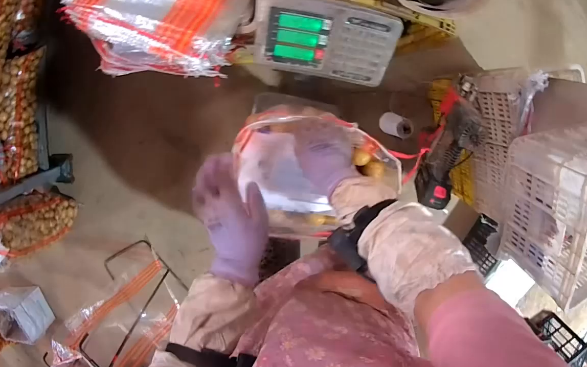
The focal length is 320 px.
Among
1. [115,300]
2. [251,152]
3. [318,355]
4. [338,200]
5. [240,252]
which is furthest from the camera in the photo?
[115,300]

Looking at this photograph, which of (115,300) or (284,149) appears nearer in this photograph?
(284,149)

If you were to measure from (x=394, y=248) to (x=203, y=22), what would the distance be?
21.75 inches

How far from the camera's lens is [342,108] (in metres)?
1.174

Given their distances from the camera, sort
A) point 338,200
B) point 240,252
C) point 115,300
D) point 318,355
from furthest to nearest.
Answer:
point 115,300
point 338,200
point 240,252
point 318,355

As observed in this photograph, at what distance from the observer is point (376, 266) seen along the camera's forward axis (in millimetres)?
379

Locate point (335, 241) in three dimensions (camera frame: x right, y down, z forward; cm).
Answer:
(5.9, 8.2, 43.9)

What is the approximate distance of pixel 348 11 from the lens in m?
0.478

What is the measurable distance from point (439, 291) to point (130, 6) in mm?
733

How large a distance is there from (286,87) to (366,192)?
87.9 cm

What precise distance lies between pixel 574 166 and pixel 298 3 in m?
0.617

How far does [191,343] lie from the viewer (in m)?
0.333

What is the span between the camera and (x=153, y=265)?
1.244 m

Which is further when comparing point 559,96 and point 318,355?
point 559,96

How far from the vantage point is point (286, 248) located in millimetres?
1070

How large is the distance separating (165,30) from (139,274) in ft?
3.295

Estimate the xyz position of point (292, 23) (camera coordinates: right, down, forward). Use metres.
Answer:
(-0.007, -0.279, 0.498)

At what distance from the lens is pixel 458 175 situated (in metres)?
1.145

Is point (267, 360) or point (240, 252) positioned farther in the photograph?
point (240, 252)

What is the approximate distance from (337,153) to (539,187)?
48.6cm

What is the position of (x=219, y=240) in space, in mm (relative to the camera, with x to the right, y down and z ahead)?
(-102, 77, 418)

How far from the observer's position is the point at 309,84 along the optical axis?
3.828 ft

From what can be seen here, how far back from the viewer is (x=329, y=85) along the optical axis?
3.792 ft
